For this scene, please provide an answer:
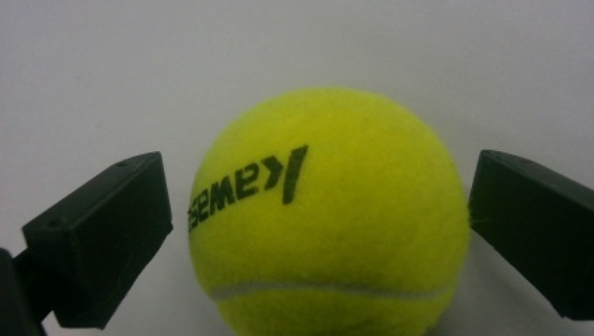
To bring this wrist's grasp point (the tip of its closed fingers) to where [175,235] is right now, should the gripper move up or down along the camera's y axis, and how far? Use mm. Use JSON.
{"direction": "down", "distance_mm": 21}

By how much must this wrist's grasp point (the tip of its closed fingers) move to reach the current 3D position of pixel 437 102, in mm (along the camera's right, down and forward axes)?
(45, -31, 4)

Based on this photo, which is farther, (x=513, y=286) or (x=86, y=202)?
(x=513, y=286)

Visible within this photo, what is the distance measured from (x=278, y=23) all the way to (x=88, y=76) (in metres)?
0.104

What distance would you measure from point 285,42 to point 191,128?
2.28 inches

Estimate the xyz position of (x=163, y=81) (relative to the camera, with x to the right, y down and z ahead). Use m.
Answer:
(-0.065, -0.042, 0.148)

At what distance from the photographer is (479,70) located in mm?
116

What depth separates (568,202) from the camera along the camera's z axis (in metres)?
0.061

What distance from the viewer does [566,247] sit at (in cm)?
6.1

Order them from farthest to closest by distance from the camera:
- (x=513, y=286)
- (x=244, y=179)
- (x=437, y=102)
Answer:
1. (x=437, y=102)
2. (x=513, y=286)
3. (x=244, y=179)

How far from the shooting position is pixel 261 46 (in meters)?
0.142

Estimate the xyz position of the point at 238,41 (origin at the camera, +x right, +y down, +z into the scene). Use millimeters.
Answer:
(-28, -61, 146)

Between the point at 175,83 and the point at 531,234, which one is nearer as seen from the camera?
the point at 531,234

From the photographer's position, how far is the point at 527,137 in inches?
4.17

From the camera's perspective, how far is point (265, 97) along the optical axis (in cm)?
13.3

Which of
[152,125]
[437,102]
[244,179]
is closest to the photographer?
[244,179]

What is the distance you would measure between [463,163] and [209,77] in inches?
4.47

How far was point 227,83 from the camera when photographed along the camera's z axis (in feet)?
0.458

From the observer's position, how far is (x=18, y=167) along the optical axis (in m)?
0.151

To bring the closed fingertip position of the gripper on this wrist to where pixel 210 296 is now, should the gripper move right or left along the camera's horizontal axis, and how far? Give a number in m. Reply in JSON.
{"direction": "left", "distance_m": 0.027}

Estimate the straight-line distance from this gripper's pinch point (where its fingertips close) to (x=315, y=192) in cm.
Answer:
6.3

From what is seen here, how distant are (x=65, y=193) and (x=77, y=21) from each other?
10.5 centimetres

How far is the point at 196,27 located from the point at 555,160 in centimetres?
16.3

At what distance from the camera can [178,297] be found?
11.4cm

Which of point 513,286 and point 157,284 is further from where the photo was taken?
point 157,284

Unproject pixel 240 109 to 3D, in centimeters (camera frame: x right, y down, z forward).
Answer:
(-2.5, -2.5, 13.4)

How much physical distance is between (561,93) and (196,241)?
0.130m
